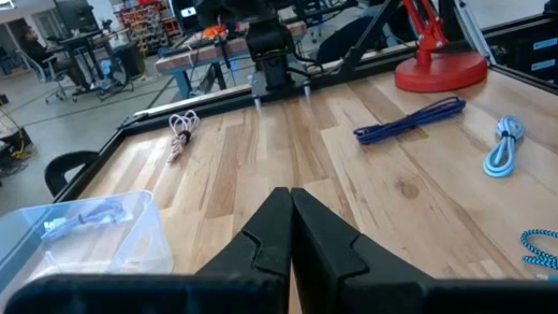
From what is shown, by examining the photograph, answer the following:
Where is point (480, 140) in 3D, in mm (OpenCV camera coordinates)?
(246, -20, 437)

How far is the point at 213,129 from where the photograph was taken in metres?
0.687

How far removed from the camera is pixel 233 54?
1.718 meters

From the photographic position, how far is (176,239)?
0.397 m

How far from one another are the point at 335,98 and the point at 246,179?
0.943 feet

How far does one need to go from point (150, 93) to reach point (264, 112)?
434.9 cm

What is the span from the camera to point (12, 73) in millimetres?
4864

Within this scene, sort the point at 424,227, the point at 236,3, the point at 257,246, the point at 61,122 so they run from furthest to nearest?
the point at 61,122 → the point at 236,3 → the point at 424,227 → the point at 257,246

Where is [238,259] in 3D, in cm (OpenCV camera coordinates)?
(-0.7, 1.9, 6.4)

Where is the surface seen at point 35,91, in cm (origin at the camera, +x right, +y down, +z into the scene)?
(-367.7, -98.0, 499.1)

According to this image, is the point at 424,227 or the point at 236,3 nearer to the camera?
the point at 424,227

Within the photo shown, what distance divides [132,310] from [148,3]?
5.864 m

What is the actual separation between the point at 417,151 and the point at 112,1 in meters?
5.691

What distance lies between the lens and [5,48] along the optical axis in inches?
180.37

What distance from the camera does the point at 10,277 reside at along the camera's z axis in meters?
0.369

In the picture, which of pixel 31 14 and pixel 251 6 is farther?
pixel 31 14

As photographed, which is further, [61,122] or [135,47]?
[135,47]

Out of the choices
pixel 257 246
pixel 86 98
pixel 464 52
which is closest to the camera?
pixel 257 246

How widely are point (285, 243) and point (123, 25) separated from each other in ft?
19.253

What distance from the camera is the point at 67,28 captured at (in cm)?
467.0

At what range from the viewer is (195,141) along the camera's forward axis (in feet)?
2.150

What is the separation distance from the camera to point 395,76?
65.5 centimetres

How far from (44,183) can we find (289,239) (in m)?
3.563
